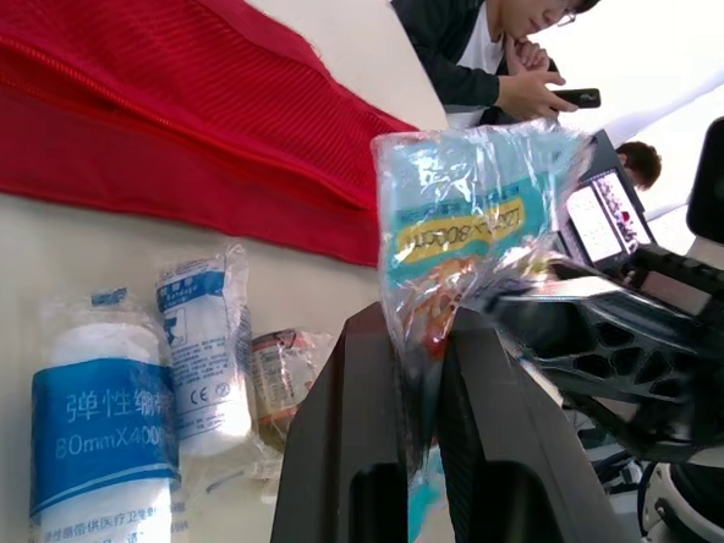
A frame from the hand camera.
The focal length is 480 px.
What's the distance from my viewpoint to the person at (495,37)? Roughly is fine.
40 in
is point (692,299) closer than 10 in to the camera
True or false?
true
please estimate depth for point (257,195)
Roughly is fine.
9 in
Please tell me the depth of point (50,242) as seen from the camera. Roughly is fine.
6 in
